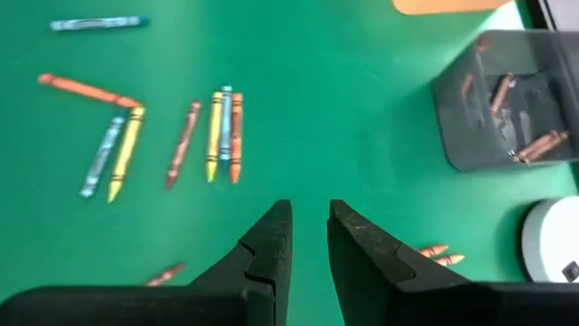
### So how far away from us is the dark bin seen at (x=519, y=99) in this picture (centimeters)? Tell me briefly.
That's 41.8 cm.

### Check: the point at (x=526, y=262) nearer than 20 cm to camera? Write 1 for yes and 0 for no.
0

### Any idea how far the point at (x=128, y=134) is from the dark bin seen at (x=519, y=99) (centimeters)? Tell me briefly.
It's about 46.2 cm.

### With the point at (x=97, y=322) as zero, what's the depth of the point at (x=128, y=134) (centimeters)? Tell me briefly.
Roughly 27.3 cm farther from the camera.

### The point at (x=18, y=133) or the point at (x=469, y=177): which one is nearer the camera? Tell me briefly.
It's the point at (x=18, y=133).

### Distance between the point at (x=97, y=322) and the point at (x=18, y=133) please
(Unit: centimeters) Tell me briefly.
~34.5 cm

